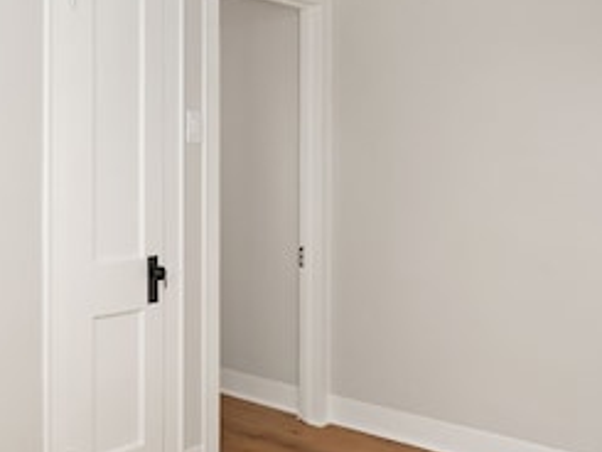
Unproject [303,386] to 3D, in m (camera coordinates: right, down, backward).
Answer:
(-0.02, 0.87, -4.16)

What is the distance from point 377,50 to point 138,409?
2182 mm

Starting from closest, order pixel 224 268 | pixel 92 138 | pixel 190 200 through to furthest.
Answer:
pixel 92 138
pixel 190 200
pixel 224 268

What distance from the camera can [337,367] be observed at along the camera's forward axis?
4167mm

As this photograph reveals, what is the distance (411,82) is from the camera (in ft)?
12.7

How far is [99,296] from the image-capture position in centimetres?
276

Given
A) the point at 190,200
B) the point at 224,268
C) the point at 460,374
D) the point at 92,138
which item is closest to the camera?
the point at 92,138

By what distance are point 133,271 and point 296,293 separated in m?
1.47

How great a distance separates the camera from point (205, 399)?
3.33 metres

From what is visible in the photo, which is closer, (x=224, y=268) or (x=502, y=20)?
(x=502, y=20)

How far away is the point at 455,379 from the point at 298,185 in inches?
48.7

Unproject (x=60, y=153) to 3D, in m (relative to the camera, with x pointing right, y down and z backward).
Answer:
(-0.88, -0.26, -2.55)

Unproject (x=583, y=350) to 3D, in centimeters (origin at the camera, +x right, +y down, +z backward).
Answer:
(116, 52, -352)

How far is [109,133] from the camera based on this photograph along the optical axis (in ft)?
9.03

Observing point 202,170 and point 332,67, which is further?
point 332,67

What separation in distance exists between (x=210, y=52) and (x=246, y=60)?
44.5 inches

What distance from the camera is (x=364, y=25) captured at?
156 inches

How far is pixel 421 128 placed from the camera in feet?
12.6

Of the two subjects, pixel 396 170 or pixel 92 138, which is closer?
pixel 92 138

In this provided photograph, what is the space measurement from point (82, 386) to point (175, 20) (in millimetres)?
1527

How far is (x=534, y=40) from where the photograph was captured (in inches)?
139

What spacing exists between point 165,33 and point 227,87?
1.42 meters

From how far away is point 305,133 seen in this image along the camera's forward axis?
13.2ft
